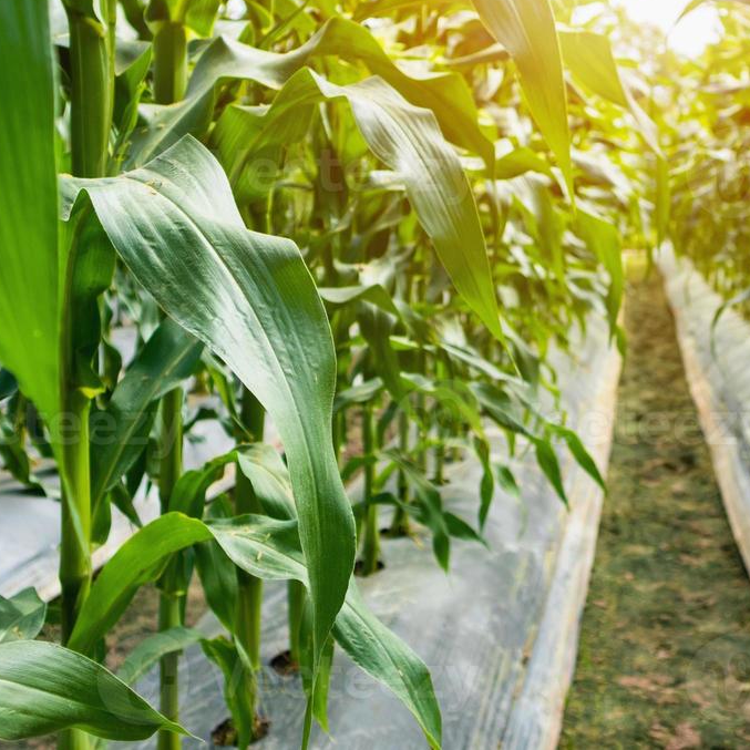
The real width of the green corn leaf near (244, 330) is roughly 9.9 cm.
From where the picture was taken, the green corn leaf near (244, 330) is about 103.0 cm away.
